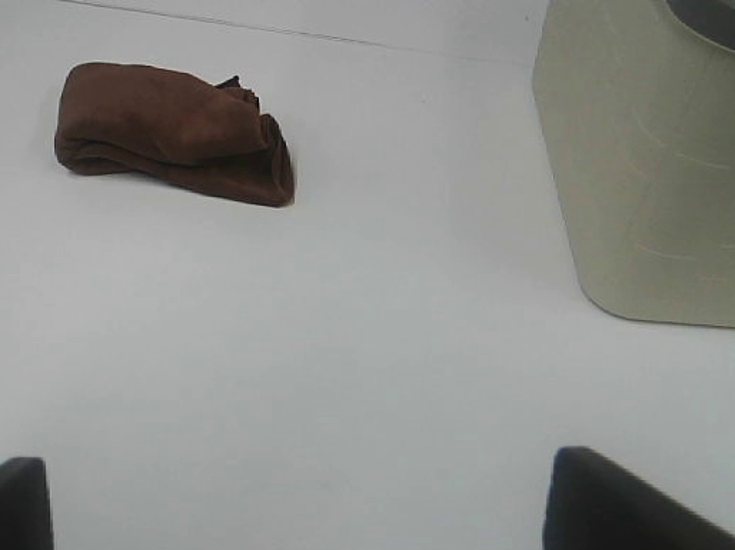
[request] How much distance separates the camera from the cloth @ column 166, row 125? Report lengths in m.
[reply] 0.517m
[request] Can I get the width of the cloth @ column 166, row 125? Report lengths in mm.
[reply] 83mm
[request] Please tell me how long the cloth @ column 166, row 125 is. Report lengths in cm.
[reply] 16.7cm
